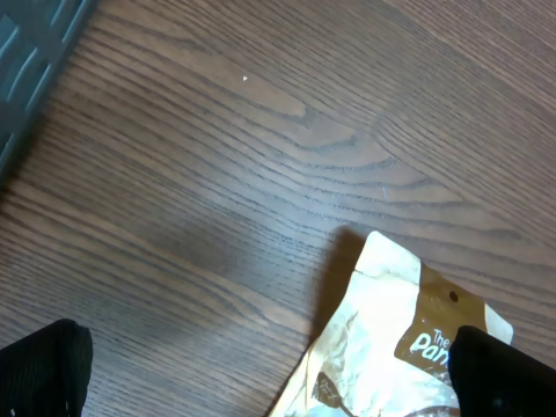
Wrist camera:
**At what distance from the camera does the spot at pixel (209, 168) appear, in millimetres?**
234

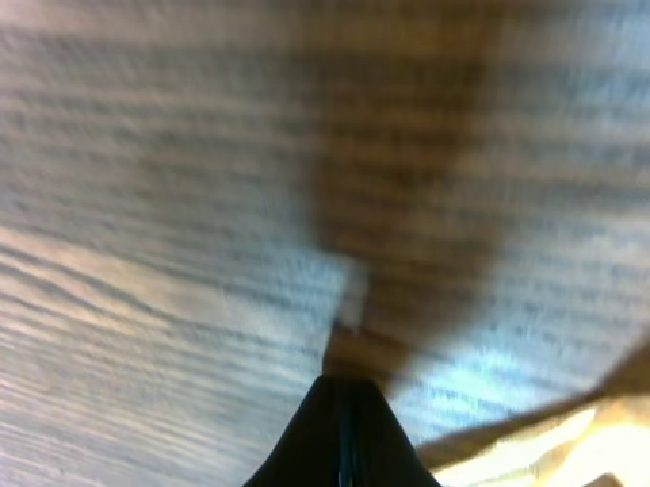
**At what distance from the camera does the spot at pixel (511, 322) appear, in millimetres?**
77

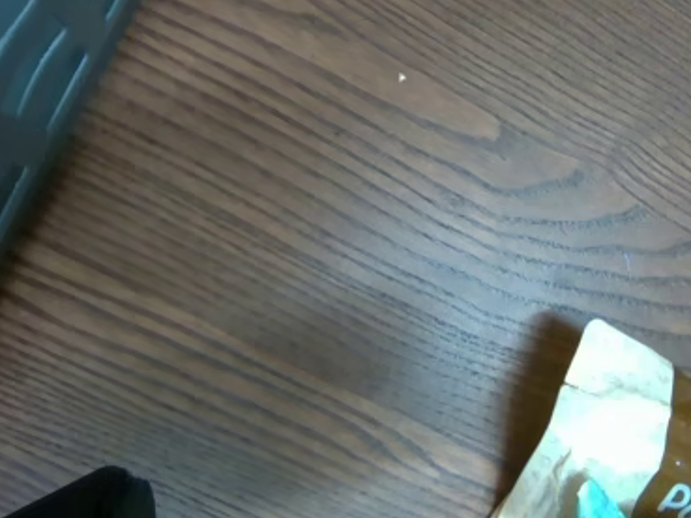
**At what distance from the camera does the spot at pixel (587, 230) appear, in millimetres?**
242

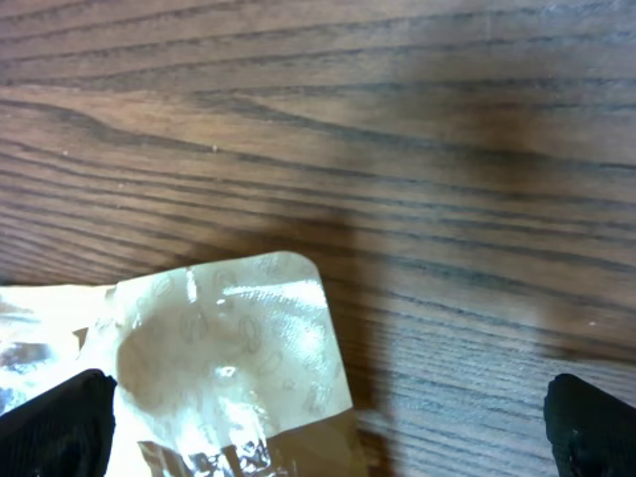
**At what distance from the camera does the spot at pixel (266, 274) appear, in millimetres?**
98

